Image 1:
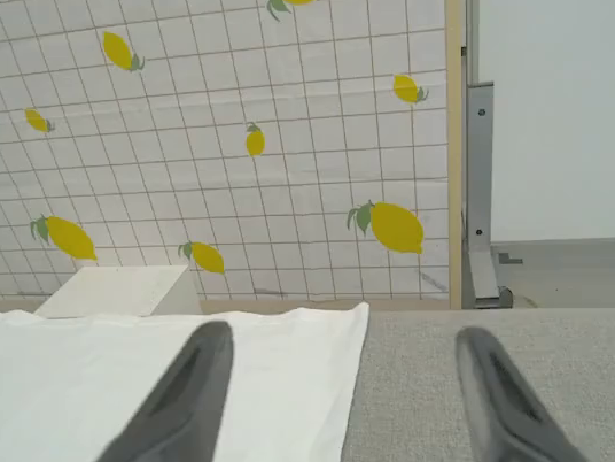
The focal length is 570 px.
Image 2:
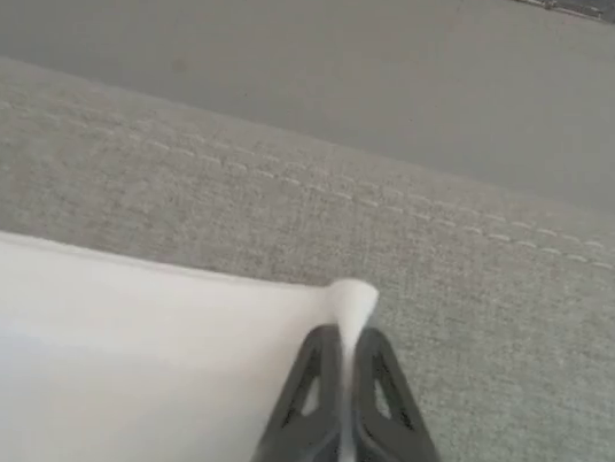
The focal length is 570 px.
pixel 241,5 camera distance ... 20.4 inches.
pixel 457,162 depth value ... 18.8 inches.
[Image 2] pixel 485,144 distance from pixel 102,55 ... 13.1 inches.
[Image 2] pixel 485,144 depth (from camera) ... 19.0 inches.
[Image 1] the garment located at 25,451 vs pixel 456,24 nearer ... The garment located at 25,451.
